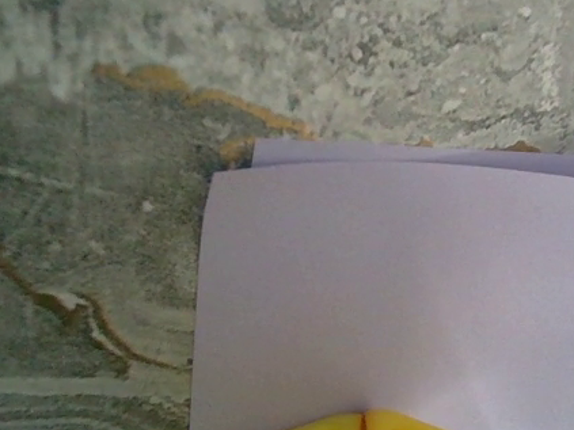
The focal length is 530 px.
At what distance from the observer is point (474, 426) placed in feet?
0.330

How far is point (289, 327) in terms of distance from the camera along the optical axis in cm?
7.1

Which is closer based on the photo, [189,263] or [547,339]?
[189,263]

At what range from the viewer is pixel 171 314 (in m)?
0.065

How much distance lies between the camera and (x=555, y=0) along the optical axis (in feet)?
0.224

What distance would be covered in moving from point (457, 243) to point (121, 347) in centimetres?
4.7

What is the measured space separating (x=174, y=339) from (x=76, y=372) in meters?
0.011

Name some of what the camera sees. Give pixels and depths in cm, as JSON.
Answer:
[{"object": "paper", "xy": [455, 295], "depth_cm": 8.0}]

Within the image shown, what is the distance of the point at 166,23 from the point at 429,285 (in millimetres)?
50

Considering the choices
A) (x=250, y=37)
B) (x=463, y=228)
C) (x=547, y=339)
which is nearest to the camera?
(x=250, y=37)

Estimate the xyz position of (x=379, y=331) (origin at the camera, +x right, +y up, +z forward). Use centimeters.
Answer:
(1.4, -1.7, 7.8)

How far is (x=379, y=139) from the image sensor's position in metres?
0.066

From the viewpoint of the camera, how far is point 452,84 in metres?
0.067

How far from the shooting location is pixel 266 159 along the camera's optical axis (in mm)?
61

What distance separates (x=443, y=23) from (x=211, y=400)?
2.24 inches

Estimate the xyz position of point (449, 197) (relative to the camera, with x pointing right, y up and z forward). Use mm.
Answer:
(23, 2, 72)

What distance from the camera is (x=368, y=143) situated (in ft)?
0.216

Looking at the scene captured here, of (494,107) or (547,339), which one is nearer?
(494,107)
